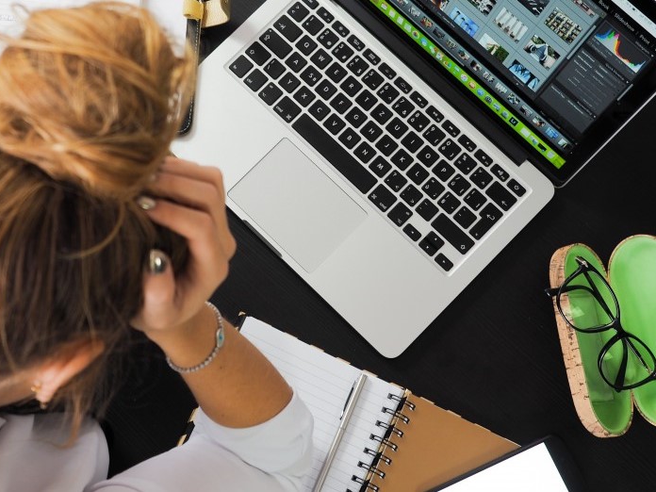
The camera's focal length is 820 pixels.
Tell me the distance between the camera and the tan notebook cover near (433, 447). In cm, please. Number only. 70.8
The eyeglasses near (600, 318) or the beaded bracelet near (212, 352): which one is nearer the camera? beaded bracelet
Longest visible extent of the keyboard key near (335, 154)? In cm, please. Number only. 9.2
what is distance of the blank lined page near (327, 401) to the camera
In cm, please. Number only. 71.3
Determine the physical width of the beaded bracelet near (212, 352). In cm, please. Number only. 5.3
